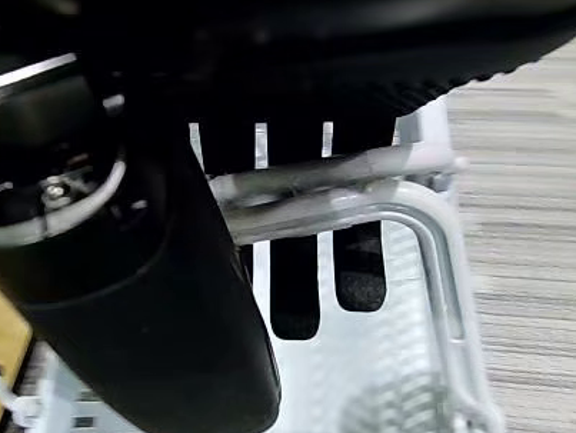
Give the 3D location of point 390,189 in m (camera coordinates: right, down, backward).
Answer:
(0.021, -0.005, -0.093)

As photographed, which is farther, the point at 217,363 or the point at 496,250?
the point at 496,250

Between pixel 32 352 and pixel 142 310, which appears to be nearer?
pixel 142 310

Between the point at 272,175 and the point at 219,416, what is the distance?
50 mm

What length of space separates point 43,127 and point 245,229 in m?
0.04

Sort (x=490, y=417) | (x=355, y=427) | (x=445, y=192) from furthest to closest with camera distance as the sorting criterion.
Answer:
(x=355, y=427) > (x=490, y=417) > (x=445, y=192)

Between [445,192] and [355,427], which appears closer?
[445,192]

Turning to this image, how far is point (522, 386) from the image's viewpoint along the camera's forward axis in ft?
1.95

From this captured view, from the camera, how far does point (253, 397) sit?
3.23 inches

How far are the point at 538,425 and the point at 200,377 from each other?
2.137 feet

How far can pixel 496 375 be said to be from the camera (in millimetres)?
607

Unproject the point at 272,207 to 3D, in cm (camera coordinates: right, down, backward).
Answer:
(-0.3, -0.2, -8.9)

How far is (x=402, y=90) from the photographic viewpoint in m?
0.07

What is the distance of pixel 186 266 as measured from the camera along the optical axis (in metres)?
0.06

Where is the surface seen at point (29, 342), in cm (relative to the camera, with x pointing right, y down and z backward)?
(-38.1, 18.5, -59.9)

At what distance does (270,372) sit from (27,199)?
0.181 feet

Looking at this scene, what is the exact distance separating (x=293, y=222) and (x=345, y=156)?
0.02 metres

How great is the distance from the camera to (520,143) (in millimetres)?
871

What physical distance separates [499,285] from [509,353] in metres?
0.11

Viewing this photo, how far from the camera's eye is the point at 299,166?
9.1cm

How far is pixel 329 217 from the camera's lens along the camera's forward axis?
0.297 feet

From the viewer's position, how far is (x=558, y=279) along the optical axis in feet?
2.26

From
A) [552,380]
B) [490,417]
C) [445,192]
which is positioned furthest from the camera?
[552,380]
